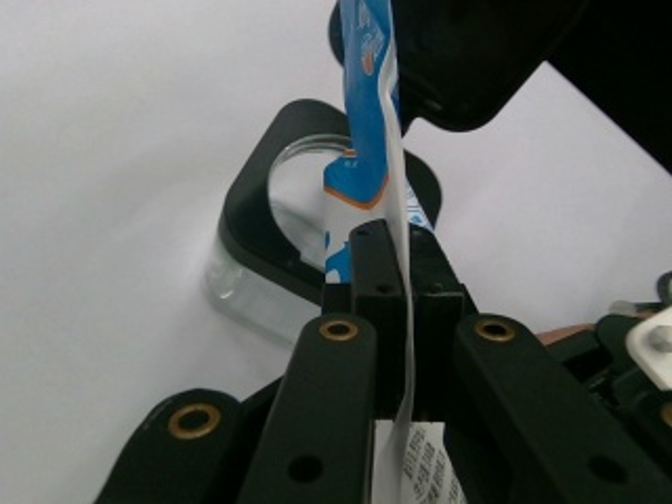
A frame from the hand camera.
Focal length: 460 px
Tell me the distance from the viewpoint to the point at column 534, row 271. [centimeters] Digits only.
29.8
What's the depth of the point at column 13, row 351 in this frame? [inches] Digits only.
7.2
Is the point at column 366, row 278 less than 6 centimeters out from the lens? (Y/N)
N
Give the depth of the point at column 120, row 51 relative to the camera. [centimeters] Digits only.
25.4
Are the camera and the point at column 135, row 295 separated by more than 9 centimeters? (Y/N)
Y
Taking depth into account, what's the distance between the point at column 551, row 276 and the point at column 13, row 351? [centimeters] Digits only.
30.0
